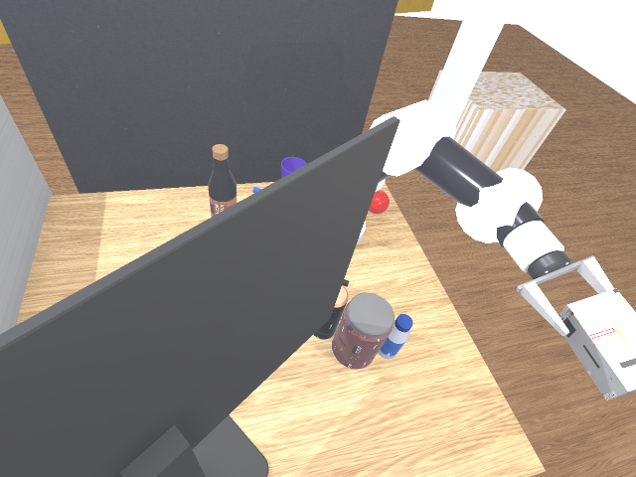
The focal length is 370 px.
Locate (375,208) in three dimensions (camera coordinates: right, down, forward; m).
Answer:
(0.151, -0.080, 0.969)

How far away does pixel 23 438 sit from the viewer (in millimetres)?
201

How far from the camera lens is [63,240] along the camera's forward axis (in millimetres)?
802

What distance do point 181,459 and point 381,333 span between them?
351 millimetres

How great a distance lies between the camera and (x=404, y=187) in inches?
100.04

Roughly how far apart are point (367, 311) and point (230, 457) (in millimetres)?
317

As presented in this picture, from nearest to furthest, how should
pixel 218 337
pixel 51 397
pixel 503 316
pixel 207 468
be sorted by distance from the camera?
1. pixel 51 397
2. pixel 218 337
3. pixel 207 468
4. pixel 503 316

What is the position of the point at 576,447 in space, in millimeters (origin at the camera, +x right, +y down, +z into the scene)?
(1097, 886, 1556)

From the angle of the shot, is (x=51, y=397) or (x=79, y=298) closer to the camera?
(x=79, y=298)

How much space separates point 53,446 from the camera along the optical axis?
0.745ft

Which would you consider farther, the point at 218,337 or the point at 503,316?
the point at 503,316

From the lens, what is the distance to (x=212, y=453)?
0.58 meters

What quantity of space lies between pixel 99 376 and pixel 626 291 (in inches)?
110.69

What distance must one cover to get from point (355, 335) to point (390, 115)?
0.37m

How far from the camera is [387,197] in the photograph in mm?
973

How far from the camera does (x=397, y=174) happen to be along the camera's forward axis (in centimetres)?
63.4

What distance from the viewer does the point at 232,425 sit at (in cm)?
60.6
